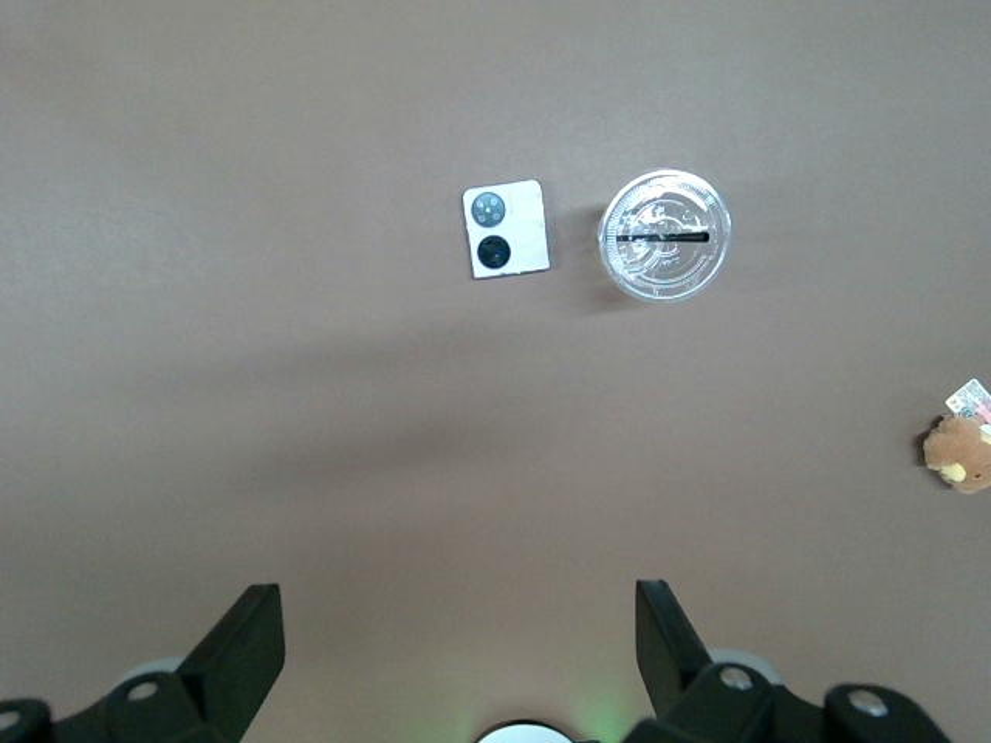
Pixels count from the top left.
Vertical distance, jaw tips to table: 451 millimeters
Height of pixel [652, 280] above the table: 122 millimeters
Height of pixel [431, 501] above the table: 0 millimeters
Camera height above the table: 599 millimeters
